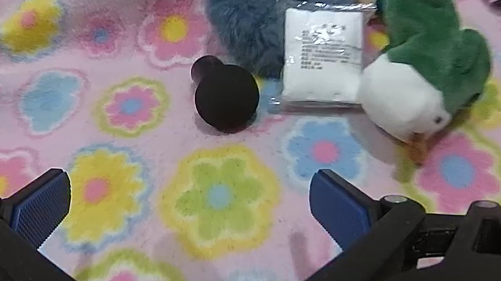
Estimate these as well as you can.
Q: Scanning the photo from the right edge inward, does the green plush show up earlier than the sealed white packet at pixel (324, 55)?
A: Yes.
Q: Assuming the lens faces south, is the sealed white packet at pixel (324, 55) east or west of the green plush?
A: East.
